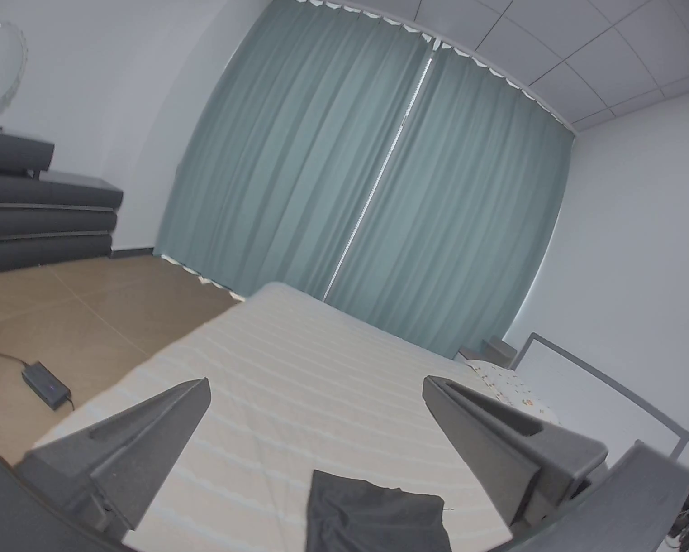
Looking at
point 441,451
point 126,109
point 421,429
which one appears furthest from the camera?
point 126,109

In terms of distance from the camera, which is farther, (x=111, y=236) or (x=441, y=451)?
(x=111, y=236)

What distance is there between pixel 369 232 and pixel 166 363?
5.044ft

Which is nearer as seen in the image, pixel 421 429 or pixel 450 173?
pixel 421 429

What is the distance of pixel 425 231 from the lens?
175.4 cm

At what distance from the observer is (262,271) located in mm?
1811

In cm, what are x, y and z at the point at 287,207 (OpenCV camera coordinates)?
(-43.5, -52.6, 172.1)

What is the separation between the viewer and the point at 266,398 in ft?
1.758

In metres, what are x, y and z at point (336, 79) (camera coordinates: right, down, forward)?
(-0.026, -1.574, 1.535)

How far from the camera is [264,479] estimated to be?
0.331 m

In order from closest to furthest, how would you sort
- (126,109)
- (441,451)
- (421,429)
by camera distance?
(441,451) → (421,429) → (126,109)

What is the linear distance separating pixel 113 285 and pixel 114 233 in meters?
0.494

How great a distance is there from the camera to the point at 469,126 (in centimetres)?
161.5

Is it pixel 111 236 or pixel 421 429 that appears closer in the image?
pixel 421 429

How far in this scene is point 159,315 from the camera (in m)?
1.155

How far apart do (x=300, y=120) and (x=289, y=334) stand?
63.56 inches

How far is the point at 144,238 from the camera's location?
159.9 centimetres

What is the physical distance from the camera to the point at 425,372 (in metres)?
1.187

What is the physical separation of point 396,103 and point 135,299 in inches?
92.39

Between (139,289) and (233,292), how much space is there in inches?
30.35

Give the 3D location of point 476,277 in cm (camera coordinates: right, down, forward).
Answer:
(109.3, 1.9, 183.1)

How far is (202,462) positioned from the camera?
0.971ft

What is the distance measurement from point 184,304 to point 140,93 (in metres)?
1.690
